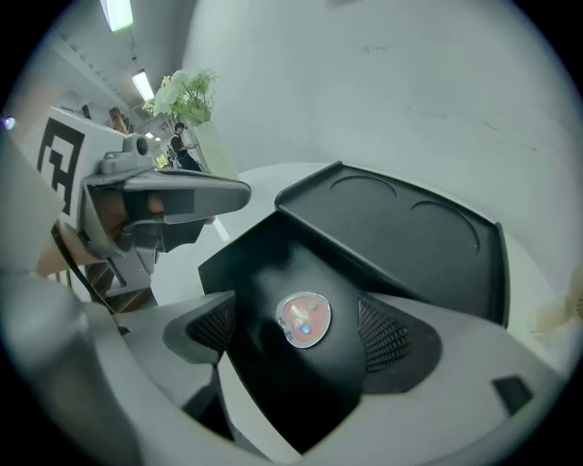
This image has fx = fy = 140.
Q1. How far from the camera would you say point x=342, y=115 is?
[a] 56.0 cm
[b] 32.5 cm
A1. [b] 32.5 cm

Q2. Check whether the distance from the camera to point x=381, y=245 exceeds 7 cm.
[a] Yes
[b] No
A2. [a] Yes

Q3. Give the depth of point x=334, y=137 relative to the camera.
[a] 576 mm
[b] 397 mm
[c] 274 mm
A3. [b] 397 mm

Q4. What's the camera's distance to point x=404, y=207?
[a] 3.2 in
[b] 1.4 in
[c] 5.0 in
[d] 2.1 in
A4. [c] 5.0 in

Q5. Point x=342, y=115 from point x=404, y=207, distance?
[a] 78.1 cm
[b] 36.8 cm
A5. [b] 36.8 cm

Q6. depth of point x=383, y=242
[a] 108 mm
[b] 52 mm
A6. [a] 108 mm

